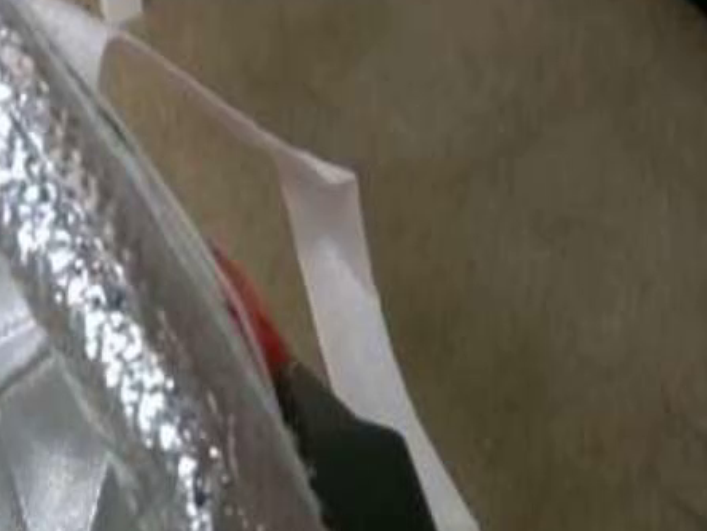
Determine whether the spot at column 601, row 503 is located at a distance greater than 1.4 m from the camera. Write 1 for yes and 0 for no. 0
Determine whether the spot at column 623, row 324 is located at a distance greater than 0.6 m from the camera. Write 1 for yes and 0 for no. 1
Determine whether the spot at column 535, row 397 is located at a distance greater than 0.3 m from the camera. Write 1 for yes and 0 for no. 1
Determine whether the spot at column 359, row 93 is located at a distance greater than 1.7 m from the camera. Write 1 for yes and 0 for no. 0
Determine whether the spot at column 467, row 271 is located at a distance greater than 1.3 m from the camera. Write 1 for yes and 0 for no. 0
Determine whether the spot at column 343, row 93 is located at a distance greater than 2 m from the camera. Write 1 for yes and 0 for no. 0
